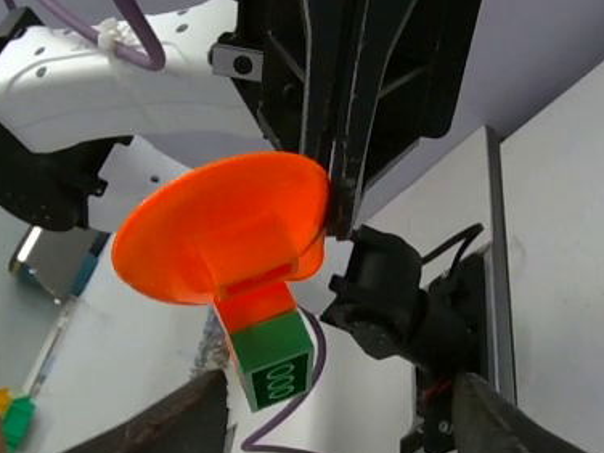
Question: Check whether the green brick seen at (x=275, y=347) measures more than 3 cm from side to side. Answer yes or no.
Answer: No

